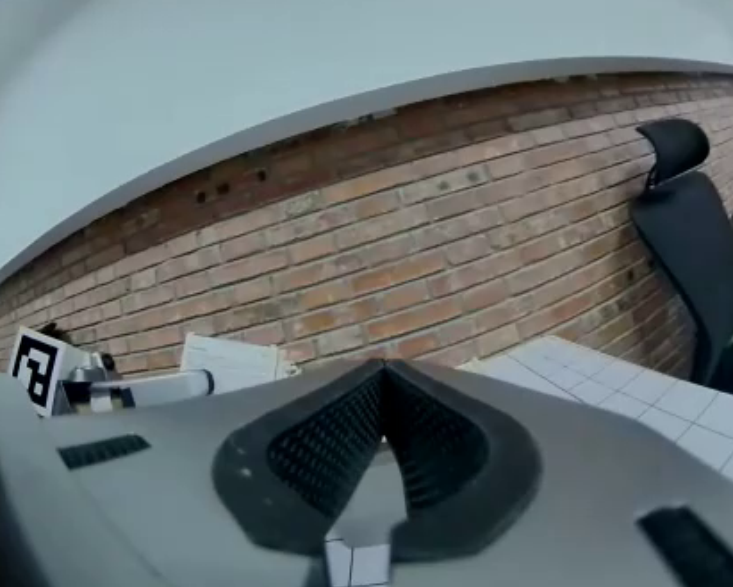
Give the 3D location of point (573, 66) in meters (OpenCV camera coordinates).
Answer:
(0.614, -0.630, 0.481)

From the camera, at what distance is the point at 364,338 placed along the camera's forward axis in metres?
0.668

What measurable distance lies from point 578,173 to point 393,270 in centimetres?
61.2

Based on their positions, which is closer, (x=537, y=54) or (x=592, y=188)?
(x=537, y=54)

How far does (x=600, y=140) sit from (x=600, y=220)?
270mm

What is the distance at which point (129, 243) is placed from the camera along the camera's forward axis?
2.322ft

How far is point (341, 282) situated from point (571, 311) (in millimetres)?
615

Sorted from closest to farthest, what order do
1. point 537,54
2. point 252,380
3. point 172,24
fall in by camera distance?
point 252,380 → point 537,54 → point 172,24

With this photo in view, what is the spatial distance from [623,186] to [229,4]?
1364 mm

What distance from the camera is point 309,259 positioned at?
26.18 inches

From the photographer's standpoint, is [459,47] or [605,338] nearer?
[459,47]

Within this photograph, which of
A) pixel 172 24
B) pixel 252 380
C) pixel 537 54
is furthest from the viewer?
pixel 172 24

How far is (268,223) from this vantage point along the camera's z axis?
66.7 centimetres

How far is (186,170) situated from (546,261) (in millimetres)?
991

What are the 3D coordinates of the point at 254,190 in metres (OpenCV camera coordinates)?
(-0.308, -0.268, 0.663)

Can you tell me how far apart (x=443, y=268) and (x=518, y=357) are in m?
0.280

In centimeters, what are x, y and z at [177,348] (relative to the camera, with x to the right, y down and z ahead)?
(-54.2, 17.9, 71.3)

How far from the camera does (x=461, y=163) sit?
619mm

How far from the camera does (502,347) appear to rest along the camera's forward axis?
647mm

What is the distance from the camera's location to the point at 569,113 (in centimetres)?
57.7

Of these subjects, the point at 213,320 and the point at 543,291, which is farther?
the point at 213,320

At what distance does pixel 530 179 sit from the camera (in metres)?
0.608

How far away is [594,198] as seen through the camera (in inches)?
23.48
